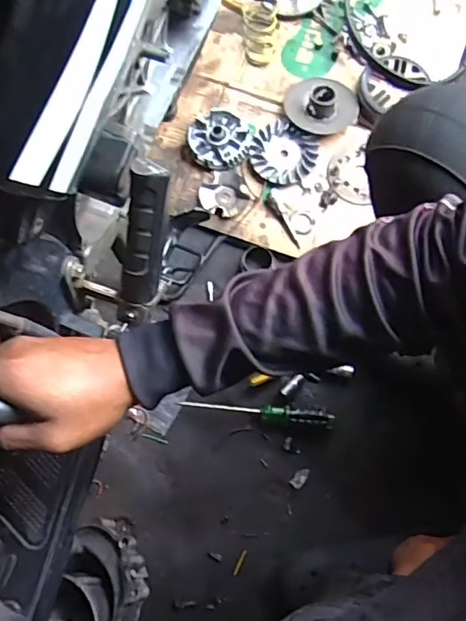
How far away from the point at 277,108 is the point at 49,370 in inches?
26.51

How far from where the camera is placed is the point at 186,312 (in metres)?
0.385

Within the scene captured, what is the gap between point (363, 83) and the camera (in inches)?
33.34

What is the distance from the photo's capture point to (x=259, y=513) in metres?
0.757

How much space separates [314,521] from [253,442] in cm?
13.8

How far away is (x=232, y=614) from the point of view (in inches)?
28.11

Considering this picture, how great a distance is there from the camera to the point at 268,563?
2.428 feet

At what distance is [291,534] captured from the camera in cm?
75.1

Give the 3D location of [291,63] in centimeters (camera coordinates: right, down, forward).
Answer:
(9.9, -41.6, 89.9)

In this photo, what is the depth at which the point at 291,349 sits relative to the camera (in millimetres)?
384

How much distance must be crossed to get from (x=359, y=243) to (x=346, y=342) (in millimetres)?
70

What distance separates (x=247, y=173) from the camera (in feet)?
2.790

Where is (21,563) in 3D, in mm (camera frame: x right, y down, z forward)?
(-194, 232, 497)

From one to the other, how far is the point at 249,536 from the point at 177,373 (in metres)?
0.458

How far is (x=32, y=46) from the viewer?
0.799 feet

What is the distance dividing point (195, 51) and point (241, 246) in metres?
0.285

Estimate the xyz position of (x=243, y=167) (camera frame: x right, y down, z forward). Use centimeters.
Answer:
(1.7, -22.9, 85.1)

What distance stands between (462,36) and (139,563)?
3.064ft
